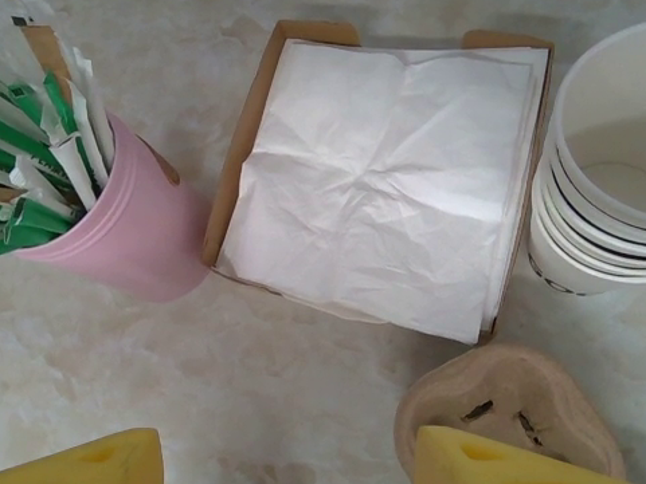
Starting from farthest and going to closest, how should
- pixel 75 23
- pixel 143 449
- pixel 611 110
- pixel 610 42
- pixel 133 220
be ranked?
pixel 75 23 > pixel 133 220 > pixel 611 110 > pixel 610 42 > pixel 143 449

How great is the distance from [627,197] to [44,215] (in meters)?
0.32

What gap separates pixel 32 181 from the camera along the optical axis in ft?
0.79

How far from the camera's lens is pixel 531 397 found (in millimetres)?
316

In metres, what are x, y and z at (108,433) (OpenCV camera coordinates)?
(-0.175, 0.156, 0.413)

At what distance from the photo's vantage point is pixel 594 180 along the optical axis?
0.31 m

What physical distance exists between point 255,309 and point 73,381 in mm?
172

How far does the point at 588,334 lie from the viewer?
0.37 meters

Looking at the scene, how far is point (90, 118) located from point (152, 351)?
223 millimetres

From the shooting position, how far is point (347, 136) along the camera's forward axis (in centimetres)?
39.8

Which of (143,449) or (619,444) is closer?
(143,449)

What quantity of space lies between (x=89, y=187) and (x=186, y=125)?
21.7 centimetres

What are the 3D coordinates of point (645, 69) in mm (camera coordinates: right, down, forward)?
(136, -73, 233)

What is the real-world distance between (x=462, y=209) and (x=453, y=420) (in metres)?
0.14

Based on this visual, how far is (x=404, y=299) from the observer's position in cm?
33.6

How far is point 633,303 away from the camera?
367 millimetres

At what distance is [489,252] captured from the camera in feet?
1.15

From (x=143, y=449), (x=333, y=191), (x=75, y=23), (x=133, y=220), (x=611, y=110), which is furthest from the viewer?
(x=75, y=23)

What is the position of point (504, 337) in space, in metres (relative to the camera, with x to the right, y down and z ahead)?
(0.125, 0.066, 0.373)

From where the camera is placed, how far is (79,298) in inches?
17.84

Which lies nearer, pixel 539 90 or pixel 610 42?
pixel 610 42

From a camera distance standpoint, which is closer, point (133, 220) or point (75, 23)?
point (133, 220)

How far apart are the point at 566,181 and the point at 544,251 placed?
0.295ft
